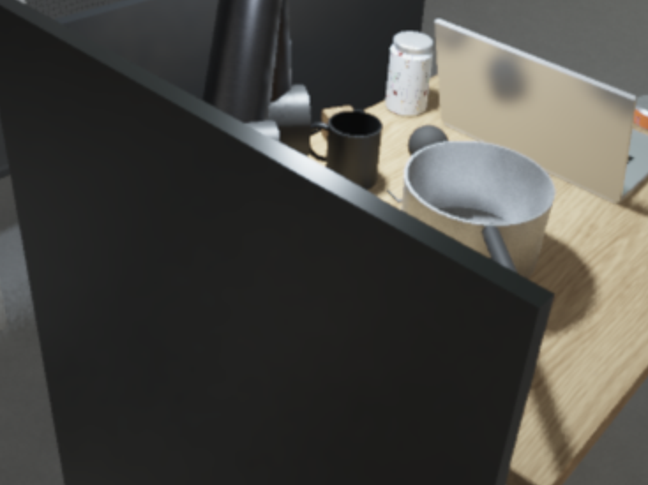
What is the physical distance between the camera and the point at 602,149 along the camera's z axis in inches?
48.04

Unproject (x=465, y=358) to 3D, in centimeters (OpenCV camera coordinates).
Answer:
(10.1, 8.3, 61.3)

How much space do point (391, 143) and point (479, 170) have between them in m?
0.223

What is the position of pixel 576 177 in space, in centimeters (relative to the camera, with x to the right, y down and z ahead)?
(39.5, -10.2, 130.3)

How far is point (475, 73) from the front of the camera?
1.303 meters

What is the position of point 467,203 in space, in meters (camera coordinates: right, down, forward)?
(0.211, -0.058, 1.245)

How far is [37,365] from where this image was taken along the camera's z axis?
218.6 centimetres

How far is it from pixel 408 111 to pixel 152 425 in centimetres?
69.2

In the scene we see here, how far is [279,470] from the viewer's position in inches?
34.47

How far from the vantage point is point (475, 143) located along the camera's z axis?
3.888 feet

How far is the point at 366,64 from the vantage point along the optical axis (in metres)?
1.761

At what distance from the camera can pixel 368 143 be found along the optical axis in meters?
1.227

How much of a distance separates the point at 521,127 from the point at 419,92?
0.207 meters

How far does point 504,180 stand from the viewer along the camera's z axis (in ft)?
3.941

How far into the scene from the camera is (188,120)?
72.6 cm
